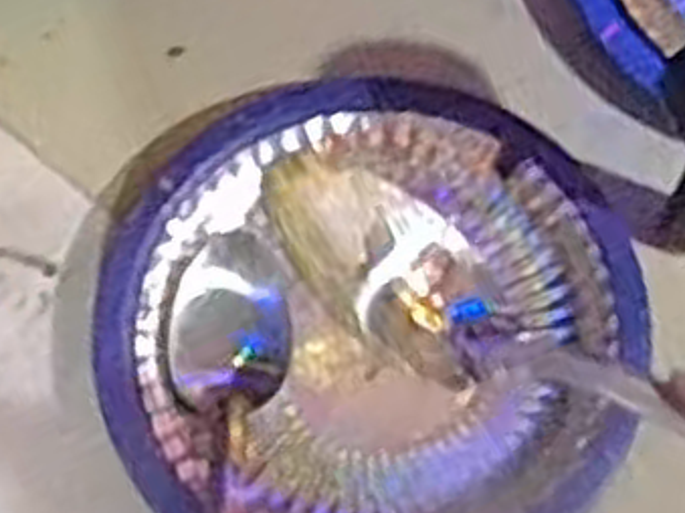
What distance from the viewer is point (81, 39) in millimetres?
749

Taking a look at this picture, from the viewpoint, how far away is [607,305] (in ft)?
2.192

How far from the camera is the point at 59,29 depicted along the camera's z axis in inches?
29.58

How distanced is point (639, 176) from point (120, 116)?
10.22 inches

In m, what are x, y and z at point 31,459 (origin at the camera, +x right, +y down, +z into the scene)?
(-0.145, 0.095, 0.671)

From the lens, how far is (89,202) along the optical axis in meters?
0.716

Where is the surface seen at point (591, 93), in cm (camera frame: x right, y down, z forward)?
(12.4, -8.1, 72.5)

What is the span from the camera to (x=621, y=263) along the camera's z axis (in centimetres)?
67.6

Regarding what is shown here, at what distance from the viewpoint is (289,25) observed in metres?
0.760

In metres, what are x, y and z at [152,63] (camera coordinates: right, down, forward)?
(-0.096, -0.097, 0.743)

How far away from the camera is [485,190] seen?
70.2cm

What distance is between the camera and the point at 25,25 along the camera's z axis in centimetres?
75.4

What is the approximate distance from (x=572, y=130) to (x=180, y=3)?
21.3cm

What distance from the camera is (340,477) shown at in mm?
651
